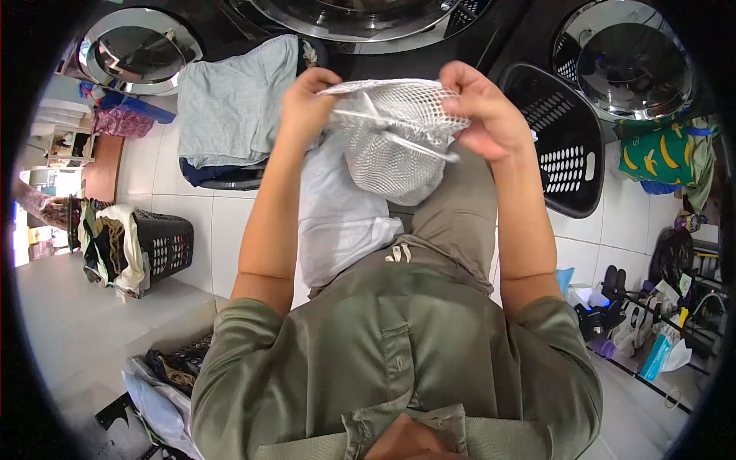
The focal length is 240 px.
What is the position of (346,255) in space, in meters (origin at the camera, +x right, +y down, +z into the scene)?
(-0.056, 0.032, 0.424)

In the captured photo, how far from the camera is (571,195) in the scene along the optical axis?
1.550ft

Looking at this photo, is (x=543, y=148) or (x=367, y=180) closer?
(x=367, y=180)

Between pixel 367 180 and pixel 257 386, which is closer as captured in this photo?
pixel 257 386

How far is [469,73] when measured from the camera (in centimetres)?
17.2

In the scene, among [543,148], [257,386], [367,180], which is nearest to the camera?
[257,386]

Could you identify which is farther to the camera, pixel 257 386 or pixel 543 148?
pixel 543 148

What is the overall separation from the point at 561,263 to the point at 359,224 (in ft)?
2.76

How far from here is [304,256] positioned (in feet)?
1.46

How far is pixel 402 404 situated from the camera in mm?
145

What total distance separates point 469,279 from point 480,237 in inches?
3.38

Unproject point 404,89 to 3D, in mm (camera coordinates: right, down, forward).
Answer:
(29, -157, 215)

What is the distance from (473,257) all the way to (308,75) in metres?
0.42

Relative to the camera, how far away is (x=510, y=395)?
0.441ft

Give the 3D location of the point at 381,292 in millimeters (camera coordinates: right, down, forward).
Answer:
(5, 67, 287)

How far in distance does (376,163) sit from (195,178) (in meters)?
0.41

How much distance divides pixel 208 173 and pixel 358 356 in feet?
1.56

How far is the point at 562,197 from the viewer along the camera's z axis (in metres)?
0.51

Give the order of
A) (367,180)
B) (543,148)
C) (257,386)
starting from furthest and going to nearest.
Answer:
1. (543,148)
2. (367,180)
3. (257,386)

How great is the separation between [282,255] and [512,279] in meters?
0.32

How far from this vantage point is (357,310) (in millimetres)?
248

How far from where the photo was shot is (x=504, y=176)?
8.71 inches

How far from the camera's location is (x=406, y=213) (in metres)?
0.52
